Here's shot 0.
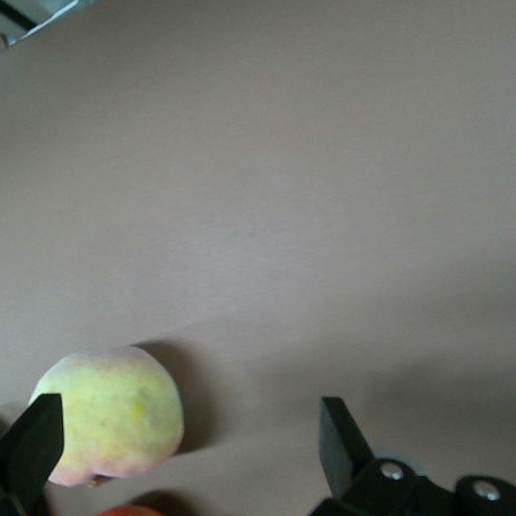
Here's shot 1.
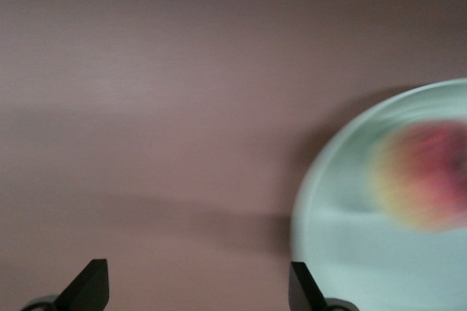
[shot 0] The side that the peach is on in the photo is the left.
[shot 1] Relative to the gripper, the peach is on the right.
